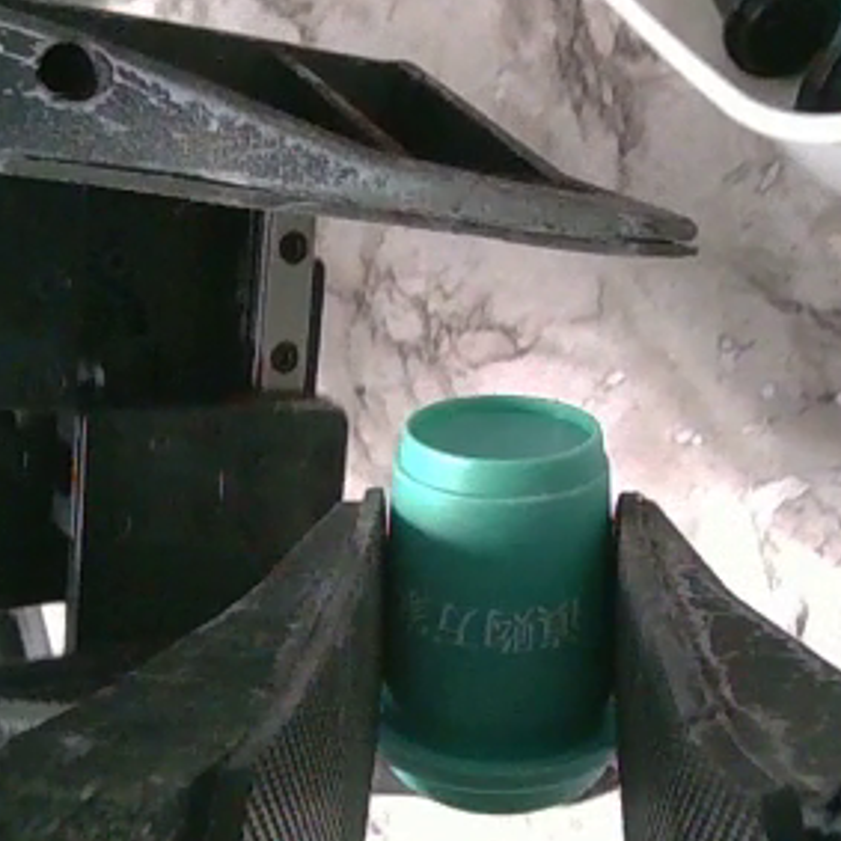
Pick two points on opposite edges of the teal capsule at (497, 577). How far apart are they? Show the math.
Physical size ≈ 4.9 cm
Endpoints: (497, 396), (497, 812)
Size in pixels = 812 - 396 = 416 px
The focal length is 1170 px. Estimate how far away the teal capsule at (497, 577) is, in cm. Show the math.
Distance = focal length · physical size / size in pixels = 1170 · 4.9 / 416 = 13.8 cm
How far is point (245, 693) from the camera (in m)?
0.085
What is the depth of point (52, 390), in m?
0.178
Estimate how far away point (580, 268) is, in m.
0.388
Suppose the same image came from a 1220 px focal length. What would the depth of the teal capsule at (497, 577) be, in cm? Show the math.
Distance = focal length · physical size / size in pixels = 1220 · 4.9 / 416 = 14.4 cm
